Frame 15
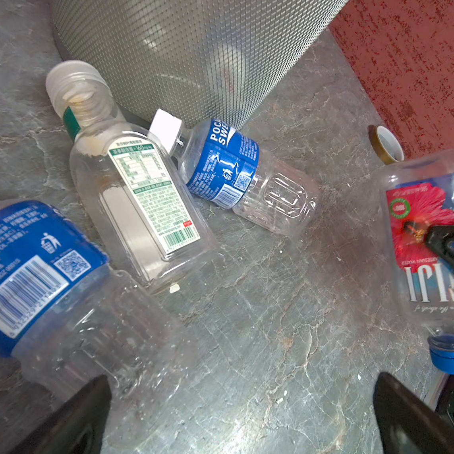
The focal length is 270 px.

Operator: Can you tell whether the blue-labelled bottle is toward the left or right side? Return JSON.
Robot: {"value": "left"}
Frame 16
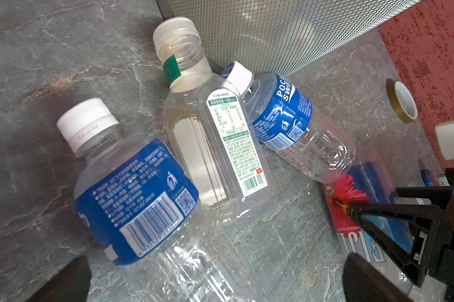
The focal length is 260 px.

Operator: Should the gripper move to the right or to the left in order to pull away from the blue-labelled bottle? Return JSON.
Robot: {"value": "right"}
